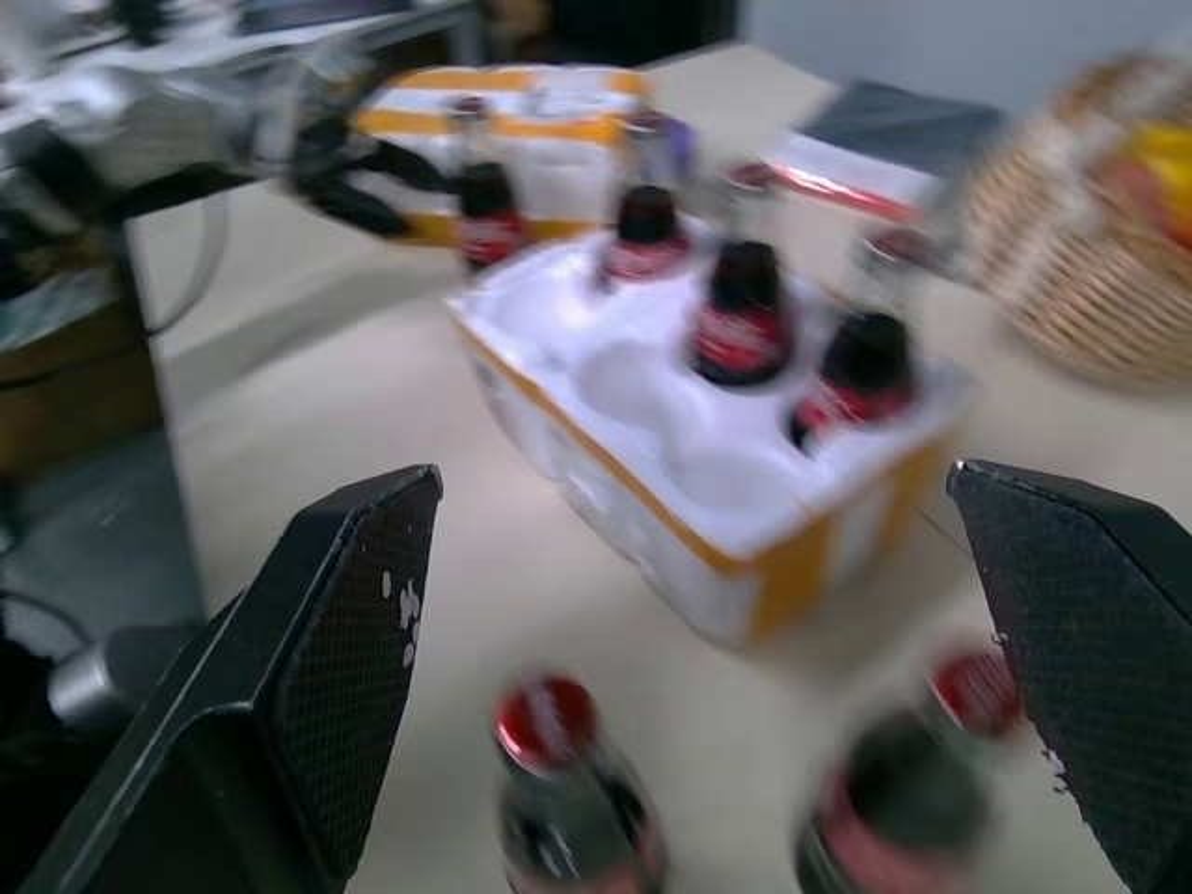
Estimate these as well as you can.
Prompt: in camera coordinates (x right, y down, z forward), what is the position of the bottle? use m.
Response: (-0.001, 0.114, 0.214)

